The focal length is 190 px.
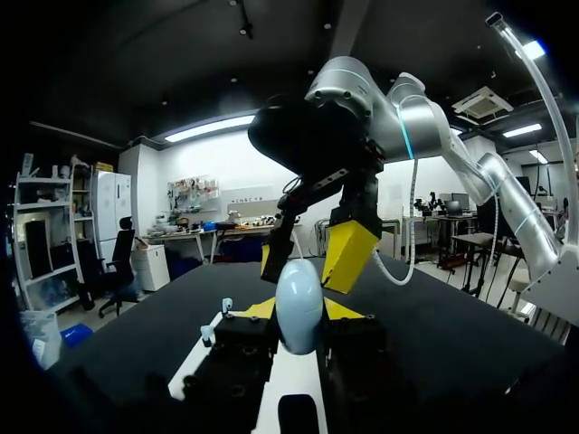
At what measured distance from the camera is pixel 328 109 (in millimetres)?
175

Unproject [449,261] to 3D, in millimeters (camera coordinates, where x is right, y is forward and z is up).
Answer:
(2139, 2158, -500)

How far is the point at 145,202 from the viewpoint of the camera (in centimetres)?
261.4

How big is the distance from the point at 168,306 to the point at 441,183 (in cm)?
422.2

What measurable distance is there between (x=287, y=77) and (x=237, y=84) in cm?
82.6

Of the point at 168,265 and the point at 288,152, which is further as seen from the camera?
the point at 168,265

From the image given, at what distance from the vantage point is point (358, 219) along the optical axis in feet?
0.331

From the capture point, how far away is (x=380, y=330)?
70 millimetres

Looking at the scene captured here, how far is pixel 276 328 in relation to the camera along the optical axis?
0.089 meters

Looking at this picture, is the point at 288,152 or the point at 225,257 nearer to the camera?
the point at 288,152

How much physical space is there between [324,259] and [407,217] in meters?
2.491

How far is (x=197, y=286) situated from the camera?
0.439 meters

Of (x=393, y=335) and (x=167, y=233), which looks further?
(x=167, y=233)

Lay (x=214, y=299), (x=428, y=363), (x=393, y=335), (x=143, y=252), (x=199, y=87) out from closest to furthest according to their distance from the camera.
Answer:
(x=428, y=363), (x=393, y=335), (x=214, y=299), (x=143, y=252), (x=199, y=87)

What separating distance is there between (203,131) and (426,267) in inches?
165.39

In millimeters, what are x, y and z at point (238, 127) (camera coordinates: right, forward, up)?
(-1164, 2976, 1821)

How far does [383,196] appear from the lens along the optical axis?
9.805ft

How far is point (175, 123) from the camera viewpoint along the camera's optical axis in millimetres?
2462

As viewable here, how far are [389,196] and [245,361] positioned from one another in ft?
10.647

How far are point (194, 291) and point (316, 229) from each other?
2461 mm

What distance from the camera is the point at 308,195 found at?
0.629 ft

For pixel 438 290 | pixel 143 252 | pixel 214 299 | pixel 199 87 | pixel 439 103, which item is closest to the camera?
pixel 438 290

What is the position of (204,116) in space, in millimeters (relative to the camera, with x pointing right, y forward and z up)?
(-1638, 2493, 1868)
